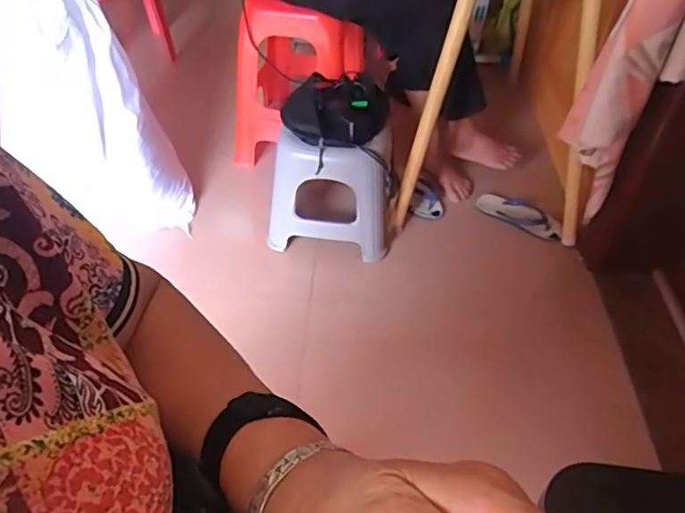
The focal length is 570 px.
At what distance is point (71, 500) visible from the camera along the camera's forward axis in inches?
7.28

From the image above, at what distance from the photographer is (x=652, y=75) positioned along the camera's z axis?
1.11 m

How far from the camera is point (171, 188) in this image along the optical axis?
58.55 inches

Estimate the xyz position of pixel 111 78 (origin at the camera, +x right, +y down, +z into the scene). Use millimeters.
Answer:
(-536, -414, 1284)

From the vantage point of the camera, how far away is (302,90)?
1310 millimetres

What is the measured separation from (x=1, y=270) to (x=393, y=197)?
58.22 inches

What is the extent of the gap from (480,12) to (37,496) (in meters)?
2.29

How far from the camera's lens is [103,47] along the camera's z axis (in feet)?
4.10

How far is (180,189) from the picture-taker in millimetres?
1517

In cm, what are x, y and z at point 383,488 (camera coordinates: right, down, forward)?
(1.3, 7.6, 18.7)

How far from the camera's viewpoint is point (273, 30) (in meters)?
1.45

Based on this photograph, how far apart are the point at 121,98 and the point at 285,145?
40.4 centimetres

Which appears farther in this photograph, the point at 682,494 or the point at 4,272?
the point at 682,494

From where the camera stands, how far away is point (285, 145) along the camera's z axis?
129.1cm

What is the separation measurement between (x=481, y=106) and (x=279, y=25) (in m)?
0.58

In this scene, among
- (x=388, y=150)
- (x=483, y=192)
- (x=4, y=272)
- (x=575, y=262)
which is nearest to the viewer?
(x=4, y=272)

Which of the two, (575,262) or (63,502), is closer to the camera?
(63,502)

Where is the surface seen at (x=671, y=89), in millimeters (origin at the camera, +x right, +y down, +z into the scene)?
(610, -312, 1088)

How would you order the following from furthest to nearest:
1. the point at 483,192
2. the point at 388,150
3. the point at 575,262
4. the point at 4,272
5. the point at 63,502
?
the point at 483,192
the point at 575,262
the point at 388,150
the point at 4,272
the point at 63,502

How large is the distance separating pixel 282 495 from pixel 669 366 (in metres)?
1.36

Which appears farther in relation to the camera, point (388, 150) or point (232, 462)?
point (388, 150)

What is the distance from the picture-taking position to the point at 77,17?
121.8 cm

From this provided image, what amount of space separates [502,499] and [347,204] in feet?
4.62
